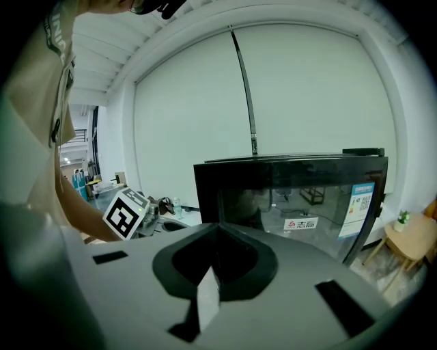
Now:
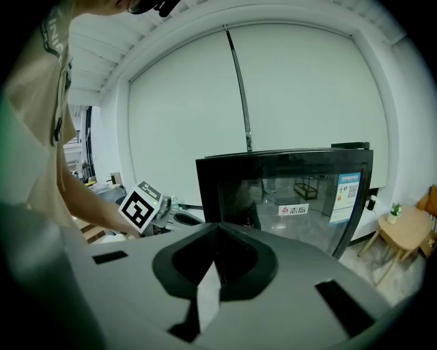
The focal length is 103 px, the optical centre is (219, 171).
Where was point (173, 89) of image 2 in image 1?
[178, 91]
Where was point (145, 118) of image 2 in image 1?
[150, 119]
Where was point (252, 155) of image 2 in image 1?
[258, 161]
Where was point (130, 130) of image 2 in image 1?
[135, 131]
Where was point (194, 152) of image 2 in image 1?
[196, 155]
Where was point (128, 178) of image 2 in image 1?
[132, 178]
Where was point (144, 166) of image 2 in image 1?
[148, 167]
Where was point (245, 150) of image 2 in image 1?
[250, 153]
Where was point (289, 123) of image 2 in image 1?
[295, 126]
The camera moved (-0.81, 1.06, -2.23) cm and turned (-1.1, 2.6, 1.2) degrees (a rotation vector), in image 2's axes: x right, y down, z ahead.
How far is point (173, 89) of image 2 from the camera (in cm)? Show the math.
Match in image 1: (178, 91)
Lens distortion: too large to triangulate
Depth by eye ≈ 91.8 cm
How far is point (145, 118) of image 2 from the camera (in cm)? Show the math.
Match in image 1: (150, 119)
Lens distortion: too large to triangulate
Depth by eye ≈ 111.1 cm
